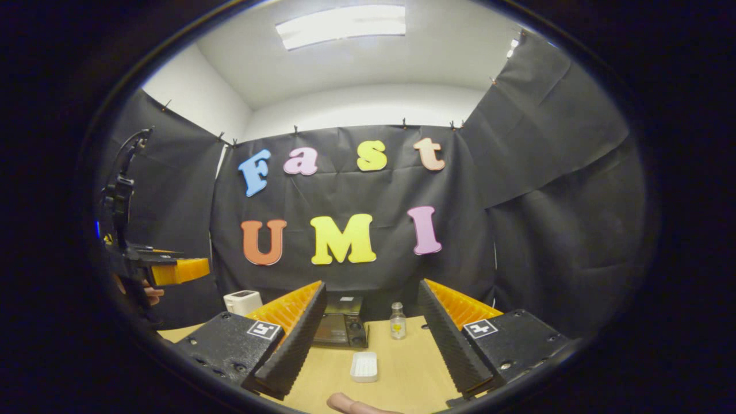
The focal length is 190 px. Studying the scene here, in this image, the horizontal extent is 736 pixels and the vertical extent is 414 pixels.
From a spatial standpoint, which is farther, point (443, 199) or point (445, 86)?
point (445, 86)

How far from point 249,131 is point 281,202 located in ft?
5.578

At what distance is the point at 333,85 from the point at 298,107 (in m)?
0.627

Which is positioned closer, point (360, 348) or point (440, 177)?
point (360, 348)

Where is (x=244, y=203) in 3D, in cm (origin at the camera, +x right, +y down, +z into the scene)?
(-86.8, -5.6, 107.0)

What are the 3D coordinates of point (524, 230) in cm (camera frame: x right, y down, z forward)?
(78.1, 11.4, 68.7)

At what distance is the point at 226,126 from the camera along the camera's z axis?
1.491m

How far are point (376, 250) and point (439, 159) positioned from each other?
828 millimetres

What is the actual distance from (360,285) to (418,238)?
0.445 meters

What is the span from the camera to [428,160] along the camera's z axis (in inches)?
47.22

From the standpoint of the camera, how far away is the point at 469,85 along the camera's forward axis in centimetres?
204.7

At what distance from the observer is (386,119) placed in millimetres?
1381

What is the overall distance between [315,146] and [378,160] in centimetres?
47.2

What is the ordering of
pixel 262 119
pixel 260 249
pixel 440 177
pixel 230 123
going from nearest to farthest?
1. pixel 260 249
2. pixel 440 177
3. pixel 230 123
4. pixel 262 119

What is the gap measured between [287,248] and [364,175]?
706 mm

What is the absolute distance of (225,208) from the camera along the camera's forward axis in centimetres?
102.5

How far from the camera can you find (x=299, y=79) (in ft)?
5.718

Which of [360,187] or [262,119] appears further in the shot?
[262,119]

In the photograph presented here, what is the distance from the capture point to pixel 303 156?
1.188m

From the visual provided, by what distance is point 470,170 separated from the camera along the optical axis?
3.796ft

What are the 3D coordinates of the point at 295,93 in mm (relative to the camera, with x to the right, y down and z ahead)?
(-1068, -1914, 1981)

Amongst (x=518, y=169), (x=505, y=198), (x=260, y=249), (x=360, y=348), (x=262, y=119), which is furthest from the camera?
(x=262, y=119)

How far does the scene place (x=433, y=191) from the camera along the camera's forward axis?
3.654 feet
